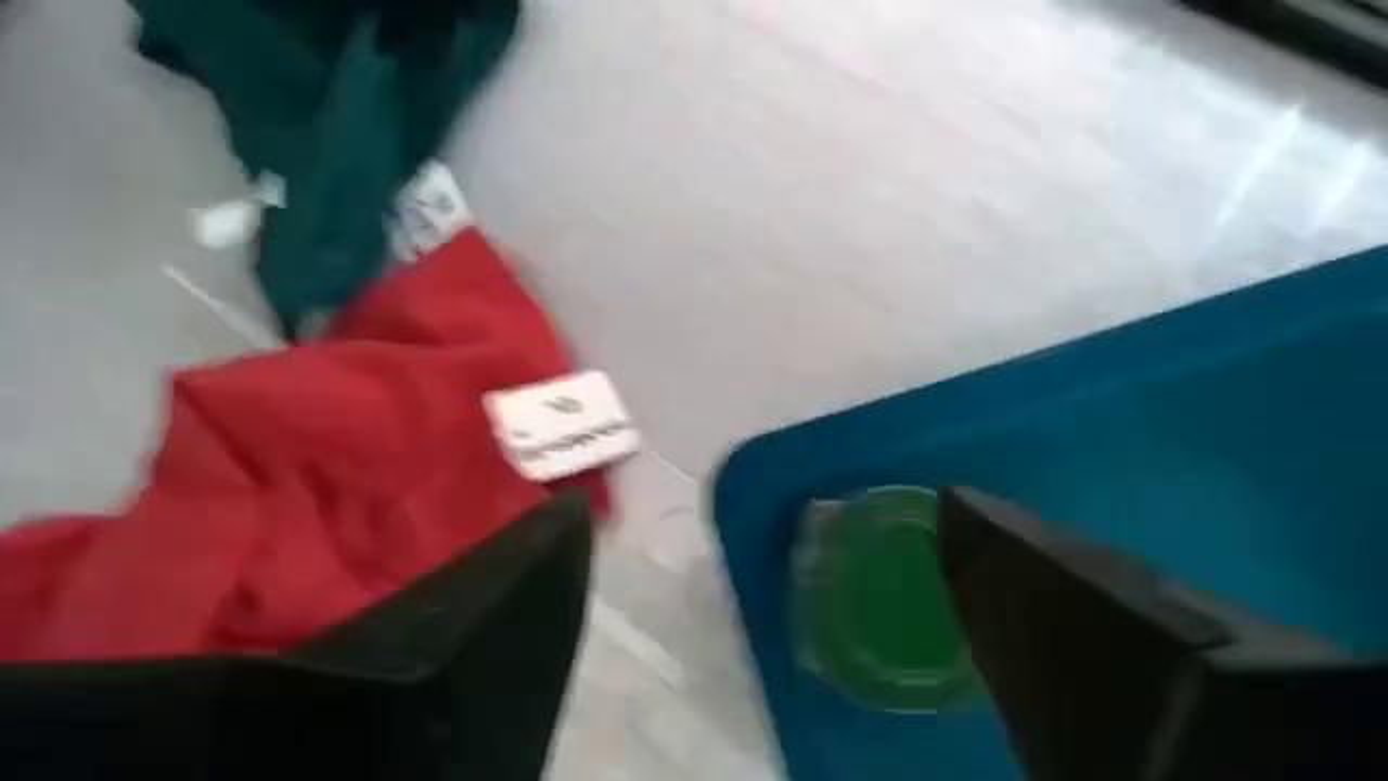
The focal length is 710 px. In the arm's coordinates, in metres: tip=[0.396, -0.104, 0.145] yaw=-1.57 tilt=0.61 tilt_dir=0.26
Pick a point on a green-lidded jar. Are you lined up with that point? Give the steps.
Green-lidded jar: pixel (881, 597)
Where the gripper would land if lowered straight down: (811, 538)
Offset right in the picture: about 0.018 m
Offset up in the picture: about -0.015 m
Picture right, in the arm's axes = (cos(yaw), sin(yaw)) = (cos(-1.57), sin(-1.57)) = (0.001, -1.000)
Picture up, in the arm's axes = (-sin(yaw), cos(yaw)) = (1.000, 0.001)
Move = offset right * picture right + offset up * picture up = 0.018 * (0.001, -1.000) + (-0.015) * (1.000, 0.001) = (-0.015, -0.018) m
Target = tip + move = (0.396, -0.104) + (-0.015, -0.018) = (0.381, -0.122) m
Length of the move = sqrt((-0.015)^2 + (-0.018)^2) = 0.023 m
Lined up (within 0.02 m)? 0.023 >= 0.02, so no
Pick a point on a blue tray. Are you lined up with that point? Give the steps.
Blue tray: pixel (1215, 413)
Where the gripper would land if lowered straight down: (811, 538)
Offset right in the picture: about 0.141 m
Offset up in the picture: about 0.043 m
Picture right, in the arm's axes = (cos(yaw), sin(yaw)) = (cos(-1.57), sin(-1.57)) = (0.001, -1.000)
Picture up, in the arm's axes = (-sin(yaw), cos(yaw)) = (1.000, 0.001)
Move = offset right * picture right + offset up * picture up = 0.141 * (0.001, -1.000) + 0.043 * (1.000, 0.001) = (0.043, -0.141) m
Target = tip + move = (0.396, -0.104) + (0.043, -0.141) = (0.439, -0.245) m
Length of the move = sqrt(0.043^2 + (-0.141)^2) = 0.147 m
Lined up (within 0.02 m)? 0.147 >= 0.02, so no
